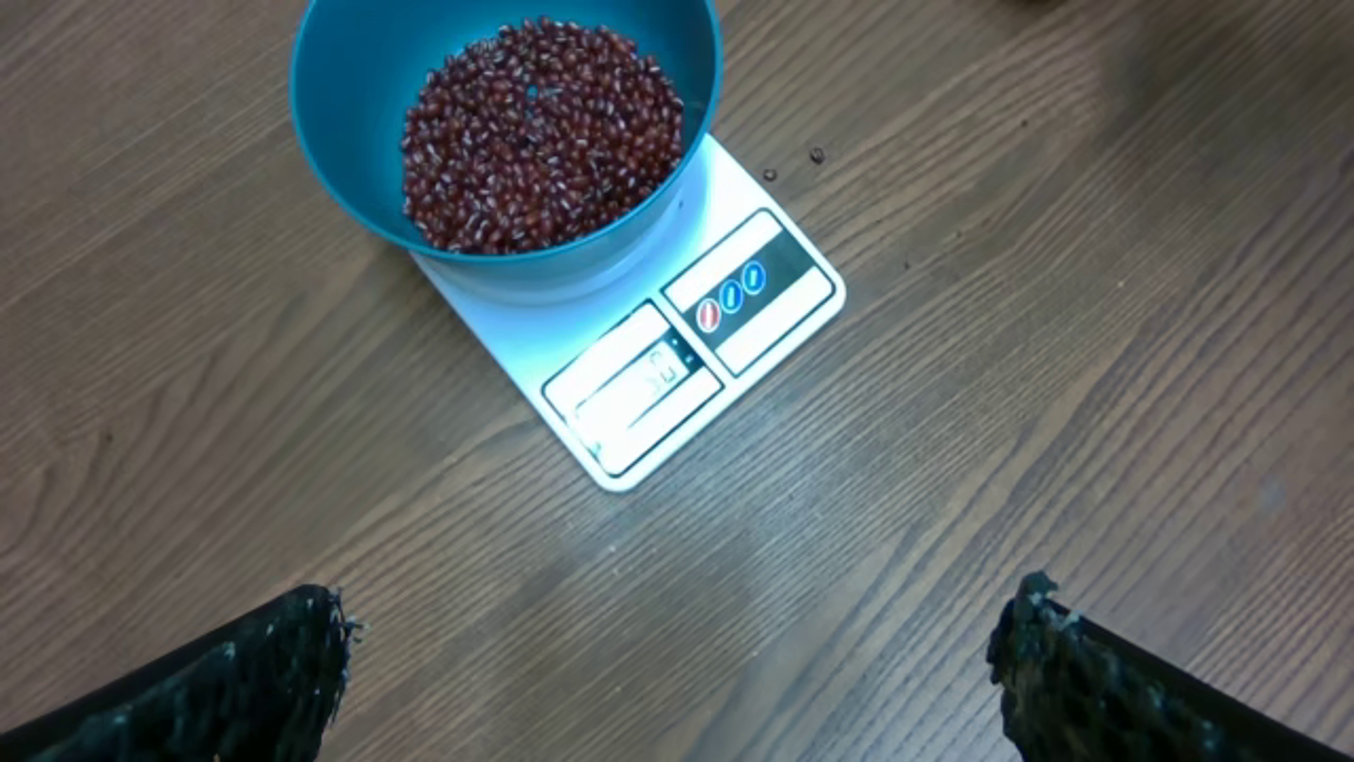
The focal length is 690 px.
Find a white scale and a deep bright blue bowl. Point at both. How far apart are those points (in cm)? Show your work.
White scale: at (631, 341), depth: about 32.6 cm
Deep bright blue bowl: at (373, 43), depth: about 29.9 cm
Difference across the image: about 17.1 cm
Depth difference = 32.6 - 29.9 = 2.7 cm
Distance = sqrt(difference across the image^2 + depth difference^2) = sqrt(17.1^2 + 2.7^2) = 17.3 cm
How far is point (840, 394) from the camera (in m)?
0.34
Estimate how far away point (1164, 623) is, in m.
0.31
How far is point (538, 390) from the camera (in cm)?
32.2
